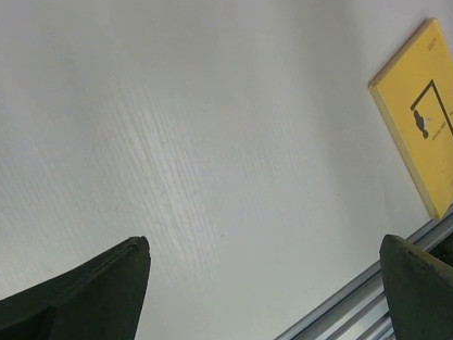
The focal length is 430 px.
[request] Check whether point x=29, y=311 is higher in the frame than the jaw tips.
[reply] no
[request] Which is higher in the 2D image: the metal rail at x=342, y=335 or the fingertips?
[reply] the fingertips
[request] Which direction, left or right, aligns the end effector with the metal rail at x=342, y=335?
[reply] right
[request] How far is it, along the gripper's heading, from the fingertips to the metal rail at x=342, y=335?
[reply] 10.9 cm
